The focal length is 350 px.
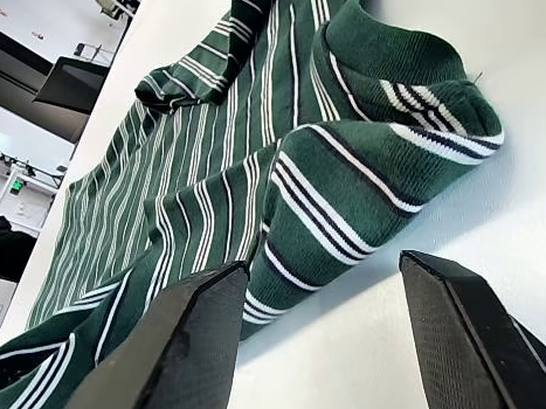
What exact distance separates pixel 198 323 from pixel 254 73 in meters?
0.242

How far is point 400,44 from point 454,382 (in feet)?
0.403

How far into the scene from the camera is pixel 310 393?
0.388ft

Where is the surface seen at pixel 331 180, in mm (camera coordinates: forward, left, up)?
(118, -20, 8)

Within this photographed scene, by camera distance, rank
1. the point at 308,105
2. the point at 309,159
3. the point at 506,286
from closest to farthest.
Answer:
the point at 506,286 < the point at 309,159 < the point at 308,105

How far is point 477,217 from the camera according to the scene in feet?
0.328

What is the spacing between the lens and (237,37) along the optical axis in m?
0.297

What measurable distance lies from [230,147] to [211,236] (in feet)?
0.231

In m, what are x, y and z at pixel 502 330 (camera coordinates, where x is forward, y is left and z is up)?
(0.057, -0.040, -0.022)

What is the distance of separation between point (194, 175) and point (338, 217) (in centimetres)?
17.2

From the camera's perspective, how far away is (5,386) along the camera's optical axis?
0.187 meters

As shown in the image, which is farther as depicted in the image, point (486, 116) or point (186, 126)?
point (186, 126)

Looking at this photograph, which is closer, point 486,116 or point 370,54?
point 486,116

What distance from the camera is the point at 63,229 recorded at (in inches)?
20.42

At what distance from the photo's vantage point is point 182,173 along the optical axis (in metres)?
0.290

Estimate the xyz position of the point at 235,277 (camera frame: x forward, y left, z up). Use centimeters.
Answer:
(9.2, 1.0, -1.9)

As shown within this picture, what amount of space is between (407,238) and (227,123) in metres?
0.187

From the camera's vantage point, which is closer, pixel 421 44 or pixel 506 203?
pixel 506 203

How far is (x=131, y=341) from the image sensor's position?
62mm

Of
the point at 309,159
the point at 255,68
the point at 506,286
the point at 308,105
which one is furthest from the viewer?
the point at 255,68

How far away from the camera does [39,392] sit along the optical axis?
18.3cm

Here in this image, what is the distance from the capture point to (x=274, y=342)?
0.465 feet
